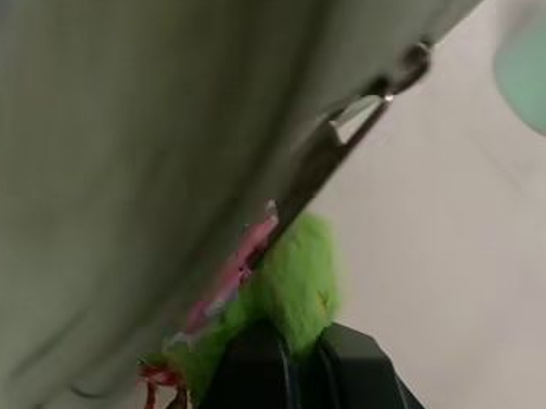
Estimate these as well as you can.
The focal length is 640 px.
Q: what depth is the surface at <493, 71> at
A: 32.7 centimetres
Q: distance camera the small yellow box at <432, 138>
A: not in the image
Q: Give a pixel on the green plush keychain, and its distance along the optical axis in centimeters.
A: <287, 284>, 8.4 centimetres
Q: Do you think the surface at <264, 277> or the surface at <15, 401> is closer to the camera?
A: the surface at <264, 277>
